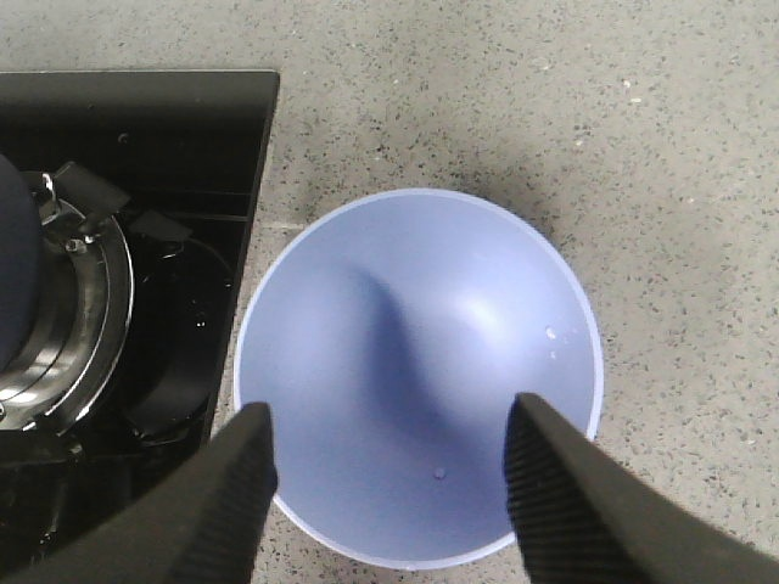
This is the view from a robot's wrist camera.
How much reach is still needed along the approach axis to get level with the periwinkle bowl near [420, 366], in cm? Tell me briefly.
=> Estimated 16.5 cm.
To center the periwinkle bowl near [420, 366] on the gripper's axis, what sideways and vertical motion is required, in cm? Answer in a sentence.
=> Shift 1.5 cm to the right and 7.5 cm down.
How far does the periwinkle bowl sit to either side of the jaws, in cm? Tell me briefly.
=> About 1.5 cm to the right.
